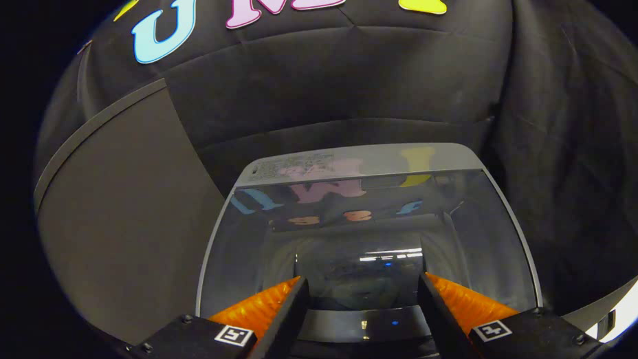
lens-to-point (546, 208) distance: 40.0 cm.
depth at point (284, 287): 13.6 cm.
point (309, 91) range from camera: 57.7 cm.
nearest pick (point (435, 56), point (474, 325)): Point (474, 325).
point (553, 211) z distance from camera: 36.9 cm.
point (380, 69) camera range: 51.9 cm.
